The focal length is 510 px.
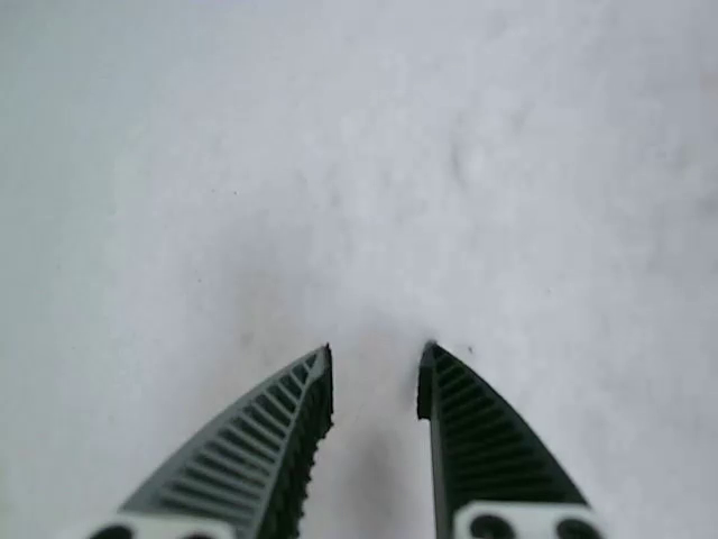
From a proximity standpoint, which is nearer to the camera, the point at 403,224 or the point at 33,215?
the point at 403,224

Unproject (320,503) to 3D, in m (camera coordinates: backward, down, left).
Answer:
(-0.151, 0.071, 0.008)

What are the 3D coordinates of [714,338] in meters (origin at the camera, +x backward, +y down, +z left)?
(-0.127, 0.019, -0.092)

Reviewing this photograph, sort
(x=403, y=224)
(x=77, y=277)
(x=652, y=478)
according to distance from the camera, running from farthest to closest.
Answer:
(x=77, y=277), (x=403, y=224), (x=652, y=478)

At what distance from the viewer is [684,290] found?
0.132 m

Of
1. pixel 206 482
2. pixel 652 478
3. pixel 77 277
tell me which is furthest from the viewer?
pixel 77 277

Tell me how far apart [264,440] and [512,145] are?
112mm

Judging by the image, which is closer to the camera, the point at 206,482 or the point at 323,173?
the point at 206,482

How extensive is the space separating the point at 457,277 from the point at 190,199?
104 mm

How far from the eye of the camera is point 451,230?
15.5 cm

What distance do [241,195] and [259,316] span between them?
0.147 feet

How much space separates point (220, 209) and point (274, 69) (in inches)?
2.22

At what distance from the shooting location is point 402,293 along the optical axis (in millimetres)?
156

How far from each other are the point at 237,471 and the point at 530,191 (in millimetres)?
111

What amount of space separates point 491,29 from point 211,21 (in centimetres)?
11.2

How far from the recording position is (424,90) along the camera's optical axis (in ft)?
0.556

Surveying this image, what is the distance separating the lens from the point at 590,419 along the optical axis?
132mm

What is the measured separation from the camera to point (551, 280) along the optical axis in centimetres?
14.3

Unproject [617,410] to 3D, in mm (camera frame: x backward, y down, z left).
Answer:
(-131, 38, -69)

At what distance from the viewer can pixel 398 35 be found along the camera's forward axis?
17.8cm

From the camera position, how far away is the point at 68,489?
0.598 ft

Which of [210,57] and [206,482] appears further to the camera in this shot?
[210,57]

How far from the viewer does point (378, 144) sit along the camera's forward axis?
0.557ft
